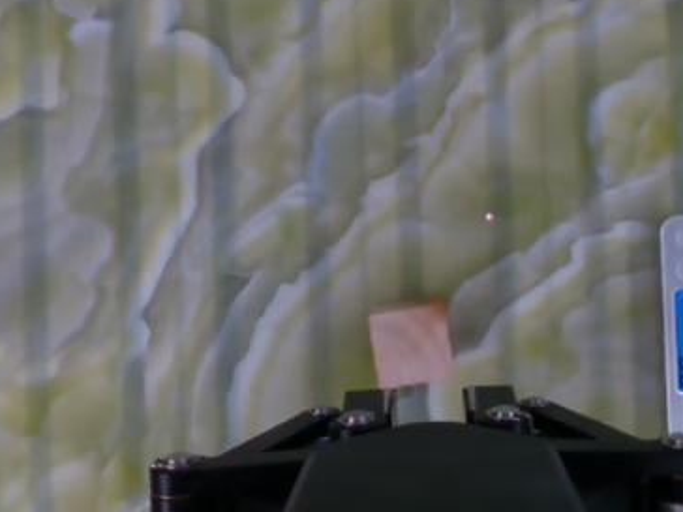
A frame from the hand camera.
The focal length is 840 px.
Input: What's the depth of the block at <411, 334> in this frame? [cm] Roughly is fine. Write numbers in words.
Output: Thirty-four centimetres
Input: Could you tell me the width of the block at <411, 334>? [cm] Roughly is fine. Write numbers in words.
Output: Three centimetres
